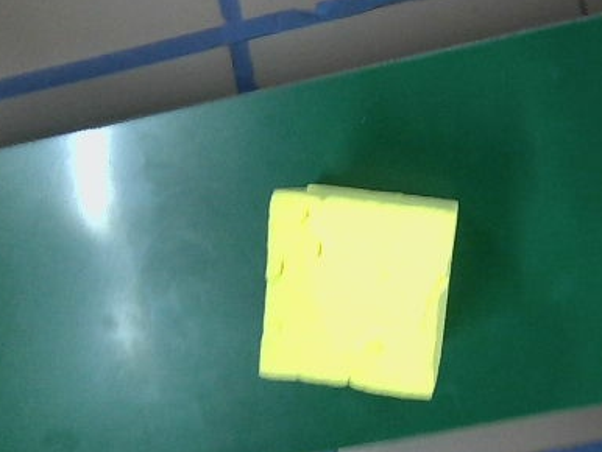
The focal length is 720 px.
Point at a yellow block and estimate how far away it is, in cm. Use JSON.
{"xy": [357, 290], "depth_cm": 25.6}
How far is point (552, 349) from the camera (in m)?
0.289
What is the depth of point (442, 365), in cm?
29.2
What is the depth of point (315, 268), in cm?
25.6
